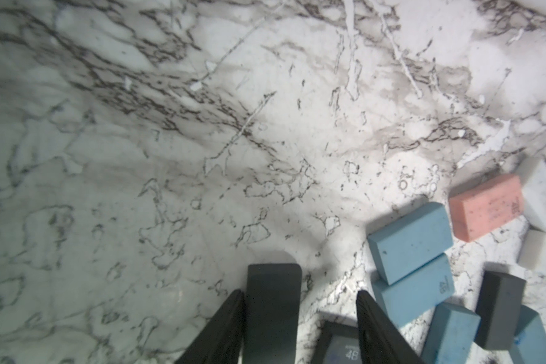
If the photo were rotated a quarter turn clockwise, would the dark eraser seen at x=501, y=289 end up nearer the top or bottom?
Bottom.

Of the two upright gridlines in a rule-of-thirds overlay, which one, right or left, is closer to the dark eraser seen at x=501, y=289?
Right.

